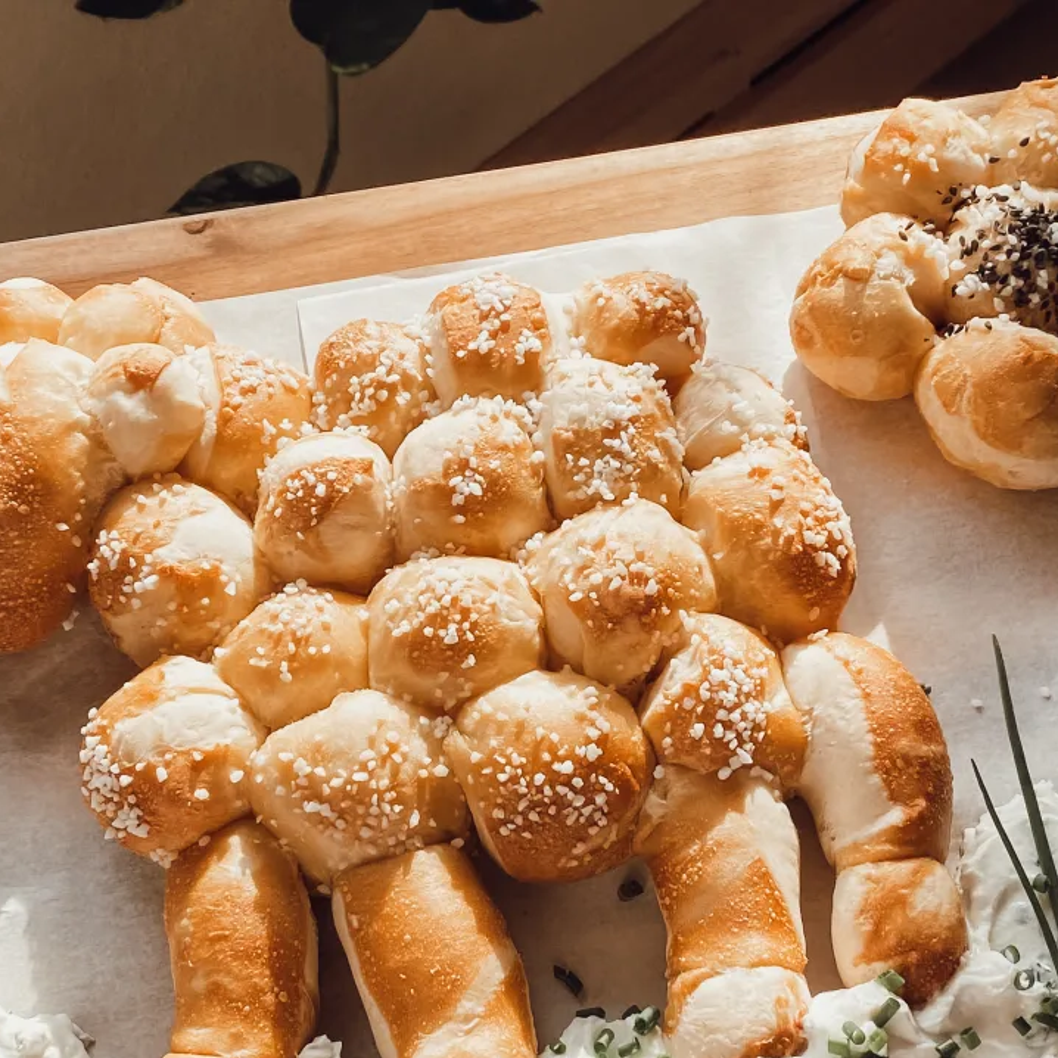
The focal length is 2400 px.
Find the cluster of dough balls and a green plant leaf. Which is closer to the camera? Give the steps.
Cluster of dough balls: pixel (1020, 277), depth ≈ 66.6 cm
Green plant leaf: pixel (239, 187), depth ≈ 89.3 cm
Depths: 66.6 < 89.3
Closer to the camera: cluster of dough balls
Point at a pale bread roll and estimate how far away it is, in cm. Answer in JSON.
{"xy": [230, 1002], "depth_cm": 60.0}
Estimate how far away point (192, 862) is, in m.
0.616
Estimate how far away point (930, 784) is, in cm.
61.3
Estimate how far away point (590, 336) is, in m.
0.652
